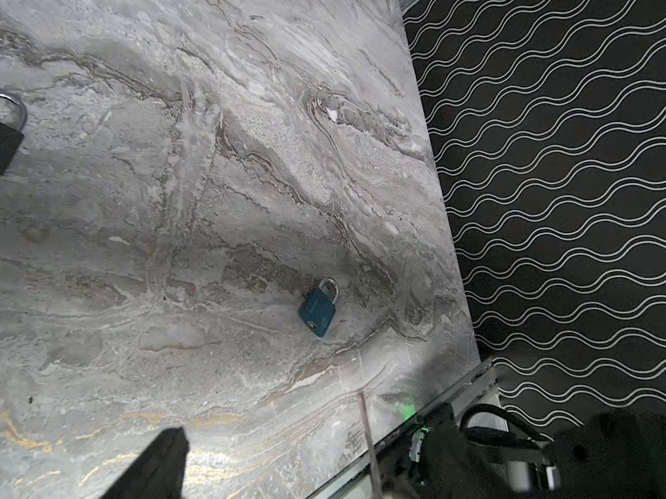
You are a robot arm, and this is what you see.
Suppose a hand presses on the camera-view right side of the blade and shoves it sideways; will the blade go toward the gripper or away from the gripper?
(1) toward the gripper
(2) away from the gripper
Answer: 1
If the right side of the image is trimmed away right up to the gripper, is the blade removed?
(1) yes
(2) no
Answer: 1
